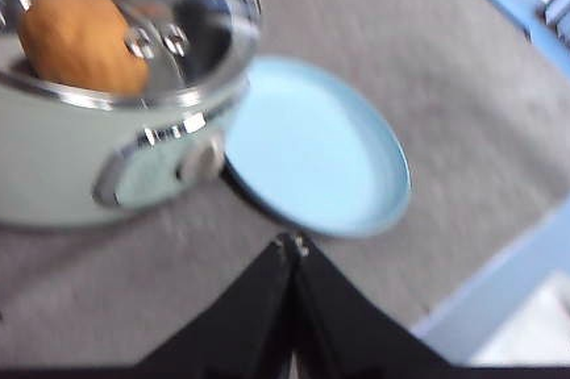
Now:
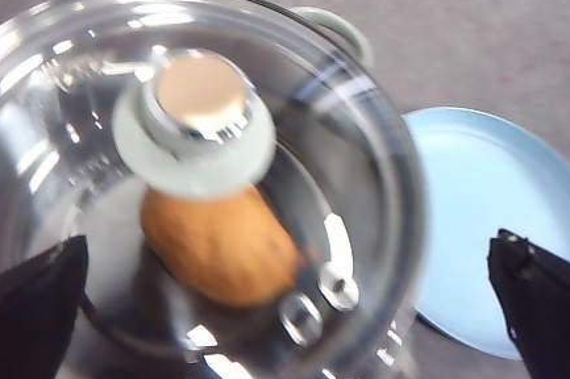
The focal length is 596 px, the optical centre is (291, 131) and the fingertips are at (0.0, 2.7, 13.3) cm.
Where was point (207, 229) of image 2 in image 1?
[76, 23]
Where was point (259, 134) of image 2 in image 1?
out of view
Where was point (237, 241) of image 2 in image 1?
[100, 34]
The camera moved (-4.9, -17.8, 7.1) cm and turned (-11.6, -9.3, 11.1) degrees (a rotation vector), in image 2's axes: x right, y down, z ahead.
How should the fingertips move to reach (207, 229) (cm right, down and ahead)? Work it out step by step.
Same point in image 1: (76, 23)
Lens distortion: small
Corrected for the turn = (76, 23) rotated by (11.6, 9.3, -11.1) degrees = (144, -64)
Shift in y = -64 − 229 = -293 px
Pixels from centre = -64 − 131 = -195 px
Depth = (focal length × move down − pixels from centre × move ahead) ÷ shift = (596 × (-17.8) − (-195) × 7.1) ÷ (-293) = (-10608.8 − (-1384.5)) ÷ (-293) = -9224.3 ÷ (-293) = 31.5 cm
Right of the camera = (x − centre x) × depth ÷ focal length = (207 − 291) × 31.5 ÷ 596 = -4.4 cm
Down from the camera = (y − centre y) × depth ÷ focal length = (229 − 131) × 31.5 ÷ 596 = 5.2 cm
From the fingertips = (right, down, depth) − fingertips = (-4.4, 5.2, 31.5) − (0.0, 2.7, 13.3) = (-4.4, 2.5, 18.2) cm
Between the fingers? no
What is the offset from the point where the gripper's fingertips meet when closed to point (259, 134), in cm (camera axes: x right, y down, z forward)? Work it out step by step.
Same point in image 1: out of view, so can't triangulate
Depth ≈ 27.4 cm
Right of the camera = (x − centre x) × depth ÷ focal length = (259 − 291) × 27.4 ÷ 596 = -1.5 cm
Down from the camera = (y − centre y) × depth ÷ focal length = (134 − 131) × 27.4 ÷ 596 = 0.1 cm
From the fingertips = (right, down, depth) − fingertips = (-1.5, 0.1, 27.4) − (0.0, 2.7, 13.3) = (-1.5, -2.6, 14.1) cm
Between the fingers? no
